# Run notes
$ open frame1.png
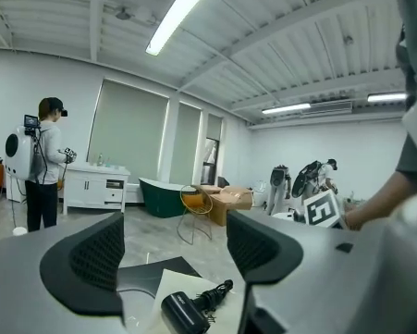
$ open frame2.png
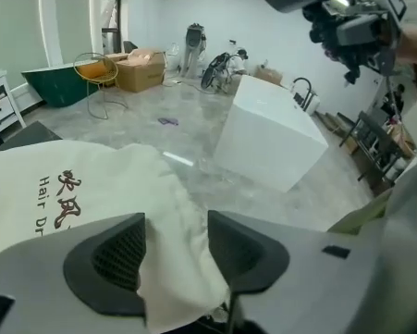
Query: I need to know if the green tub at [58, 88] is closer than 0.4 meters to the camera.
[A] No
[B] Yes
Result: A
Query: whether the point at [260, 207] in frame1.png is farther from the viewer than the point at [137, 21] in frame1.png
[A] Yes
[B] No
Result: A
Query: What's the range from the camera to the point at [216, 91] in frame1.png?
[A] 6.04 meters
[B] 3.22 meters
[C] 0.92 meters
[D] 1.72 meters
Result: B
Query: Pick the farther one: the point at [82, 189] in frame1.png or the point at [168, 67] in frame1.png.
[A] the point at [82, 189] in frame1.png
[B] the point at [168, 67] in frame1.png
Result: B
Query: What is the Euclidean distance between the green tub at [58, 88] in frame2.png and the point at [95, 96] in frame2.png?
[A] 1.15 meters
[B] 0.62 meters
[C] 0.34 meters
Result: B
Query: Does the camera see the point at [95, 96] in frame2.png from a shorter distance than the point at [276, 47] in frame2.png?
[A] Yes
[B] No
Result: A
